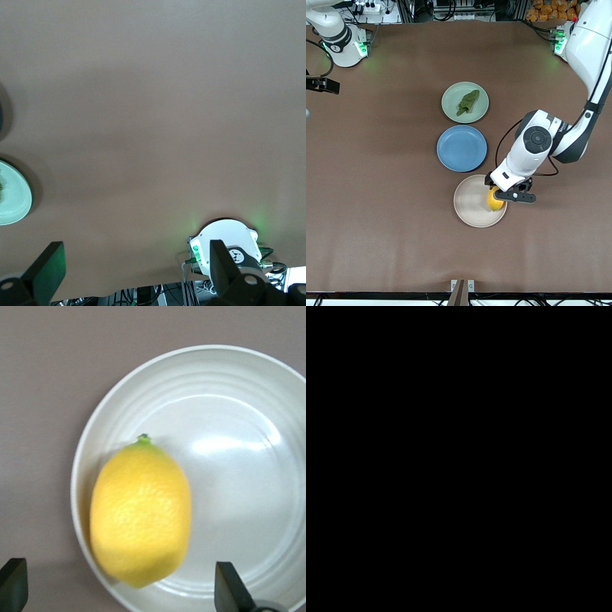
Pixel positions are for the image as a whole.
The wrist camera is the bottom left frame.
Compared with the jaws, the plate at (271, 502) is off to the right.
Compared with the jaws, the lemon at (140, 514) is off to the right.
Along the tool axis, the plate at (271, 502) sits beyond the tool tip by 75 millimeters.
